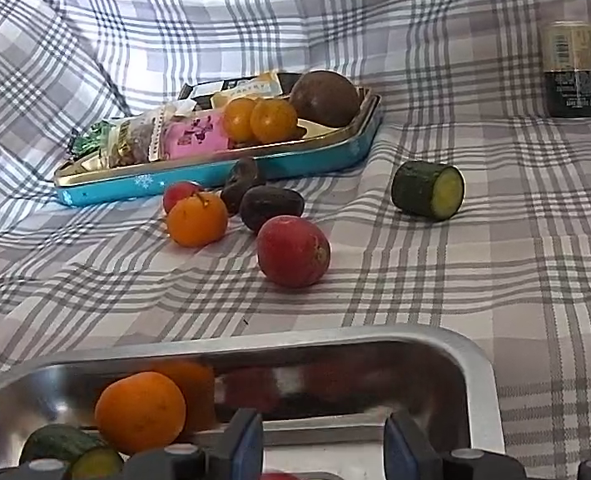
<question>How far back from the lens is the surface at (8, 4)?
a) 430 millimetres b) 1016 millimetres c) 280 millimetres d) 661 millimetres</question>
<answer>d)</answer>
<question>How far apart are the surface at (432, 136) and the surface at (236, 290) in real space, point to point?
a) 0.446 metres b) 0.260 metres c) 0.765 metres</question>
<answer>b)</answer>
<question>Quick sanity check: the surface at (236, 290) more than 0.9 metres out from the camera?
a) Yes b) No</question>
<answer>b)</answer>
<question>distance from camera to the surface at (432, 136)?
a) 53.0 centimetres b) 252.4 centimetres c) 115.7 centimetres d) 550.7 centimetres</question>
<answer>a)</answer>
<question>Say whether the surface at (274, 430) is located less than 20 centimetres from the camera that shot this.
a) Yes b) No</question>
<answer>b)</answer>
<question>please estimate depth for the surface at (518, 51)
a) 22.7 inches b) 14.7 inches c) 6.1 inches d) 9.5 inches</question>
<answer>a)</answer>
